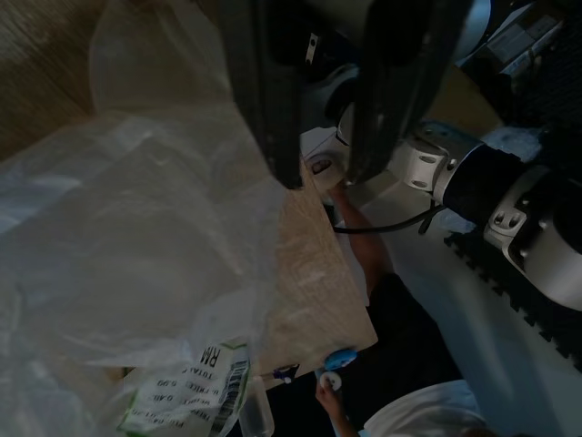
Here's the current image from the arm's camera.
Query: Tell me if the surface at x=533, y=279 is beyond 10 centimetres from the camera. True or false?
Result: True
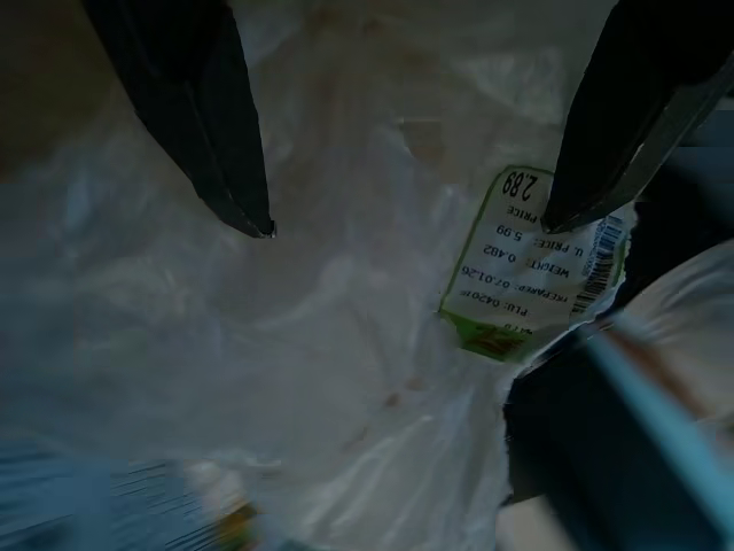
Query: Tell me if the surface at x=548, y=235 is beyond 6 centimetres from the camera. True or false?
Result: True
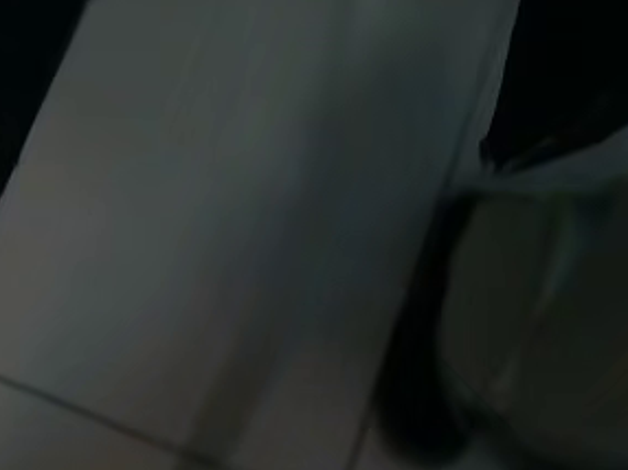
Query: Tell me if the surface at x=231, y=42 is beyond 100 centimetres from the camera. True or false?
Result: False
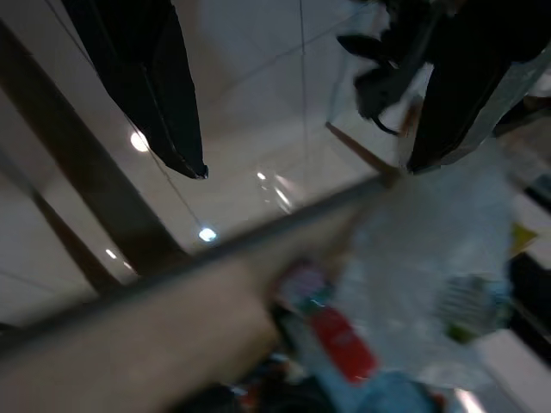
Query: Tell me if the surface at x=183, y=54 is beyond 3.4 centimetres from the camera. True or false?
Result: True
